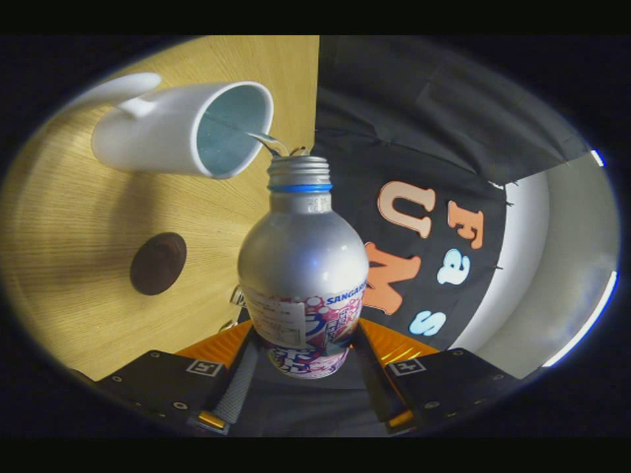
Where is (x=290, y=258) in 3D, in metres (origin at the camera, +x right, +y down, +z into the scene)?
(-0.010, 0.010, 0.086)

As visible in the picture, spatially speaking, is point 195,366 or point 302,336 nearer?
point 195,366

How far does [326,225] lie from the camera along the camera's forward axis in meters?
0.09

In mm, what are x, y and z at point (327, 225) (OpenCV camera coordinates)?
(5, -6, 94)

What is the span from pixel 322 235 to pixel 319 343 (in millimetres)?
69

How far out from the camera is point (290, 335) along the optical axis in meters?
0.10

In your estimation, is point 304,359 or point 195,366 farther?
point 304,359

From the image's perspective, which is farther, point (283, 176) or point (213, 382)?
point (283, 176)

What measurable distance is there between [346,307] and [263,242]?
0.05 meters

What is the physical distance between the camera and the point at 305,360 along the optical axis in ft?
0.36

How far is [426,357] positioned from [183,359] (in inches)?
4.44

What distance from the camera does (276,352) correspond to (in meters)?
0.11

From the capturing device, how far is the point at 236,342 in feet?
0.33

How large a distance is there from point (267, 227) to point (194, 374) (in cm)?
8.3

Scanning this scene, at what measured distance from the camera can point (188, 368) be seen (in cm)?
6.0

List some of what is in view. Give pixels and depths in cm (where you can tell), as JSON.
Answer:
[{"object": "wooden counter", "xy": [71, 263]}, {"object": "bottle", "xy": [303, 263], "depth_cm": 8.6}, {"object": "dark round coaster", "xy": [158, 263]}, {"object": "thin clear stream", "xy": [267, 139]}, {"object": "cup", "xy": [183, 128]}]

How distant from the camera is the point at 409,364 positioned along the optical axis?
0.231 feet

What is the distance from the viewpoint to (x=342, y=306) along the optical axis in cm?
9.6
